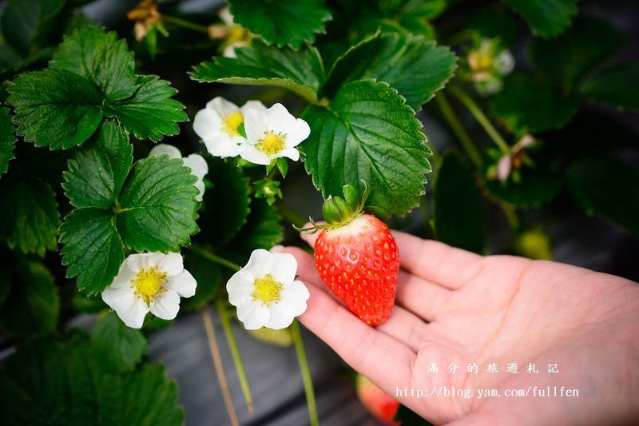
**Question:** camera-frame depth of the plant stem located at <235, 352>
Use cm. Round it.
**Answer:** 32 centimetres

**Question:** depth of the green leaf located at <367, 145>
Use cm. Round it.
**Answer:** 26 centimetres

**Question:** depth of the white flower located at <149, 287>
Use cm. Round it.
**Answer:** 24 centimetres

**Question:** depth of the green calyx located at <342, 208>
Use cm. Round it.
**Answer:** 24 centimetres

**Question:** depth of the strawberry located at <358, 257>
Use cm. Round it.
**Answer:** 25 centimetres

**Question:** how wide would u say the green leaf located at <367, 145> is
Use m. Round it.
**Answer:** 0.05 metres

